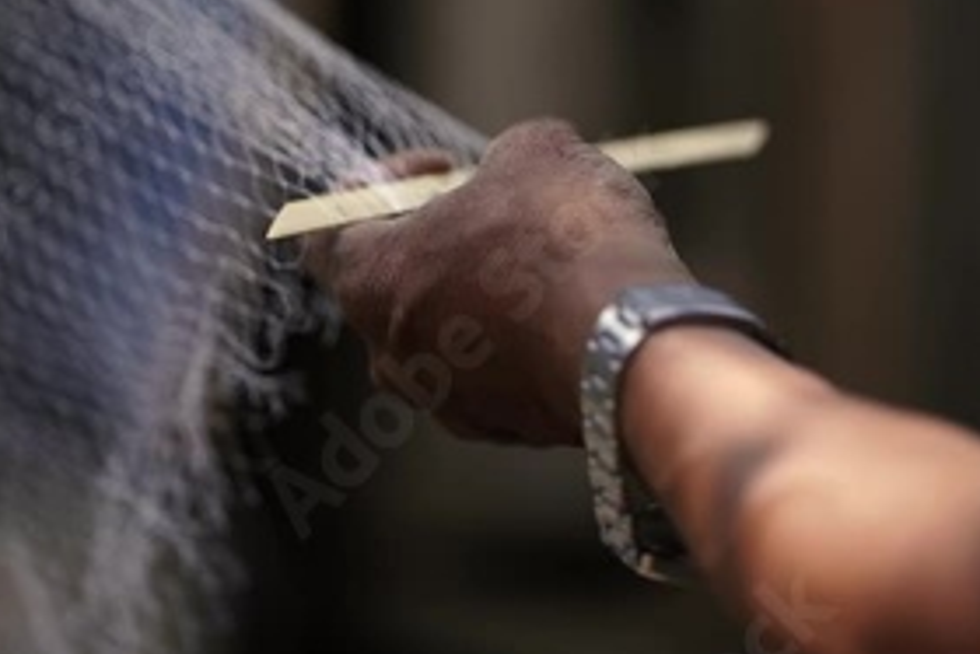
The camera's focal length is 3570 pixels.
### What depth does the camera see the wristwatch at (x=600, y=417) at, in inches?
~32.5 in.

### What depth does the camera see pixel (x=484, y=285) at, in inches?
~35.7 in.

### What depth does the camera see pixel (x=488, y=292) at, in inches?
~35.5 in.

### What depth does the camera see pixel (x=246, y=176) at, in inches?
~42.9 in.

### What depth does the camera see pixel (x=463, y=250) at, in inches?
~36.5 in.

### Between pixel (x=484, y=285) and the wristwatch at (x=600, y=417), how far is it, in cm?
~9.2 cm.

